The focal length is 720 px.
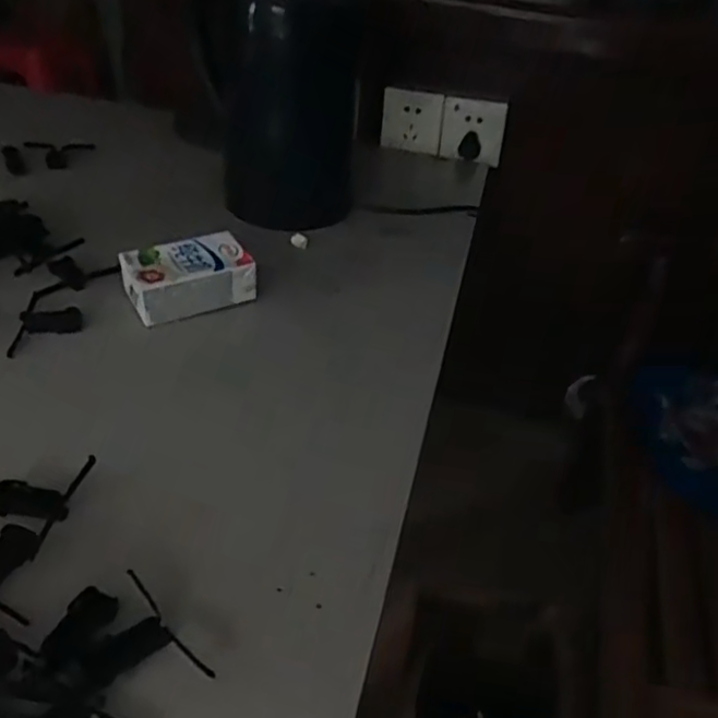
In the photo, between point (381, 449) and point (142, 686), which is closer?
point (142, 686)

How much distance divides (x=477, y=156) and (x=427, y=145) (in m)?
0.080

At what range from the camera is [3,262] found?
0.694 m

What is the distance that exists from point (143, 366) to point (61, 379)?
68 mm

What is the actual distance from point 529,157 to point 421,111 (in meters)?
0.206

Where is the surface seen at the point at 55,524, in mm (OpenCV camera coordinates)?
(-194, 106, 460)

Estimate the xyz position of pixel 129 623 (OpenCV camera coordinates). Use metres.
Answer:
(-0.128, 0.148, 0.401)

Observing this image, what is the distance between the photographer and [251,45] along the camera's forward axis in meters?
0.791

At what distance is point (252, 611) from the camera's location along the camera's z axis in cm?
42.3

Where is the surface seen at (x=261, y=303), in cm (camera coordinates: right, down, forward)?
(-9.3, -5.3, 68.8)

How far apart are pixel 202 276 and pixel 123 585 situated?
0.300 meters

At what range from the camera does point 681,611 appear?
74.2 centimetres

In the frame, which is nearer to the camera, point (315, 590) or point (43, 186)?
point (315, 590)

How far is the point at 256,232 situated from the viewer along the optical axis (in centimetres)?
79.7

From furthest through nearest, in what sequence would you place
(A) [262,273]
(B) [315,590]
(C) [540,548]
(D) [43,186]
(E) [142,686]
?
(C) [540,548]
(D) [43,186]
(A) [262,273]
(B) [315,590]
(E) [142,686]

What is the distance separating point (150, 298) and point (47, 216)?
0.328 meters

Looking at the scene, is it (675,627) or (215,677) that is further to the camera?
(675,627)

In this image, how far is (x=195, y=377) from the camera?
625mm

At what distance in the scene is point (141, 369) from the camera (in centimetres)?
61.9

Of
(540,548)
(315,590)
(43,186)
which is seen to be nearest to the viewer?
(315,590)

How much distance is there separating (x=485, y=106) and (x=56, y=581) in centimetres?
83.5

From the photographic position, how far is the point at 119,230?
2.736ft

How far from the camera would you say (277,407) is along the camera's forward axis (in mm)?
634
